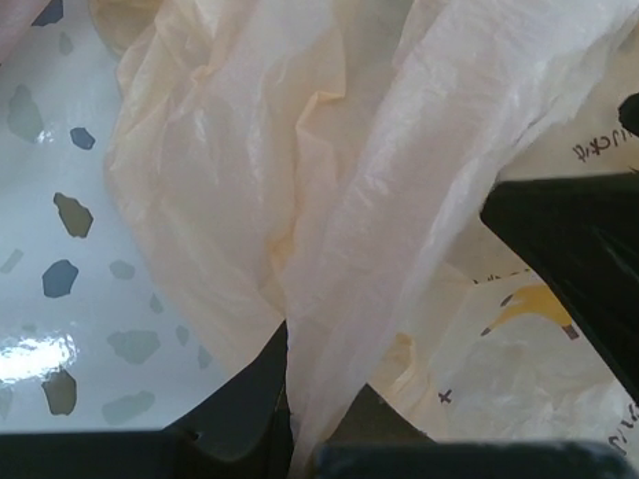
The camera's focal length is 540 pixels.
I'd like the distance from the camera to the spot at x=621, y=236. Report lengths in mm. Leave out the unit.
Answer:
123
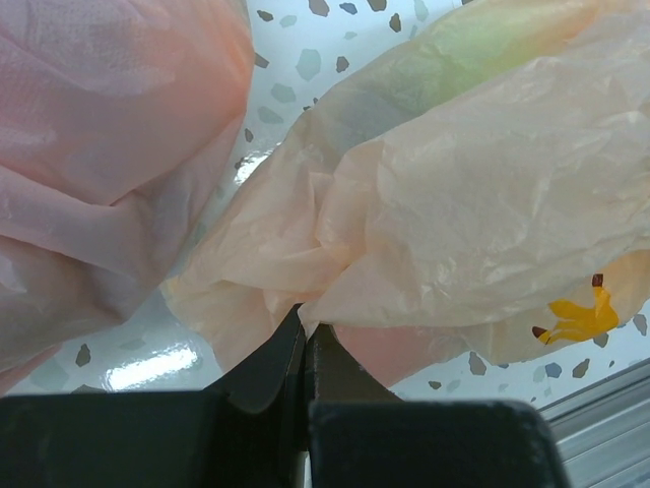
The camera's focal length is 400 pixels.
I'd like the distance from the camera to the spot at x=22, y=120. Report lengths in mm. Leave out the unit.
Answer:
110
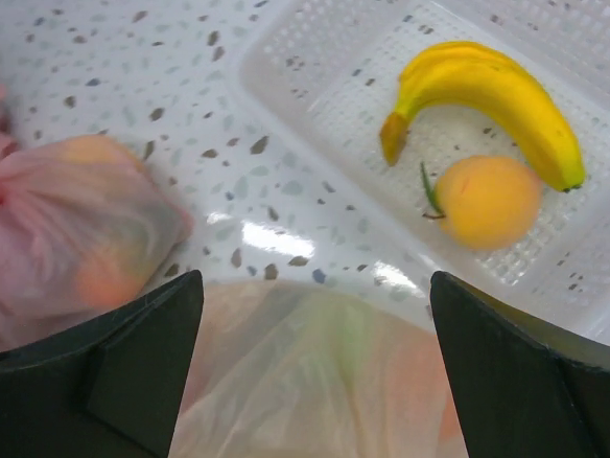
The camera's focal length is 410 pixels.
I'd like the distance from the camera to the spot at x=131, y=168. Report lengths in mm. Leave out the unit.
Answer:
399
